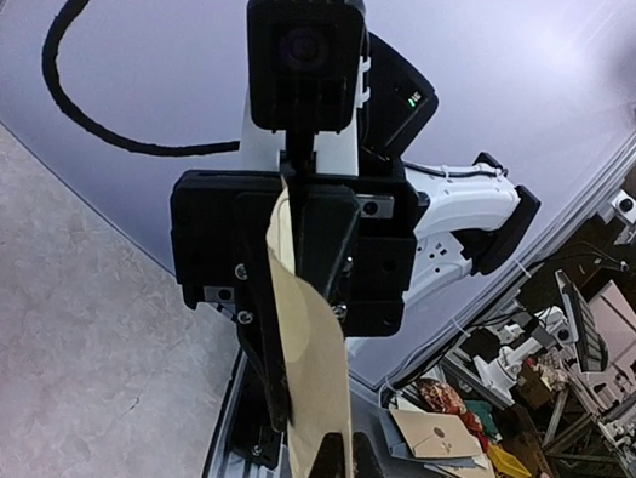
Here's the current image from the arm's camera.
Query: Tell me how far into the scene the surface at (399, 197) sits, measured from the camera. No need to be exact. Spell it out.
Result: one hundred seventy-five millimetres
Query: I need to know if the surface at (143, 68) is closer than 1000 millimetres to the camera. True or false?
Result: true
Query: In this photo, does the surface at (51, 100) lie less than 1000 millimetres from the point the shot was taken from? True or false?
Result: true
